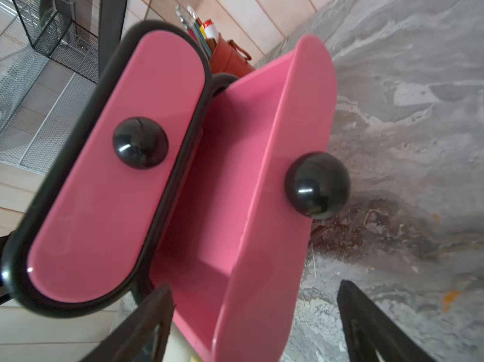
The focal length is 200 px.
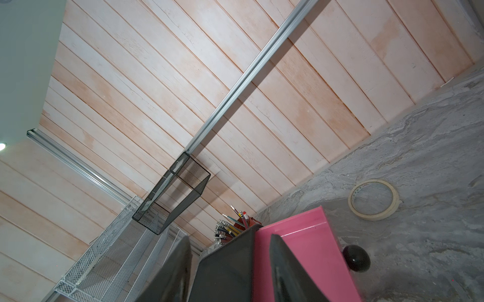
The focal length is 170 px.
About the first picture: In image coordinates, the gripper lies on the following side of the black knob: right.
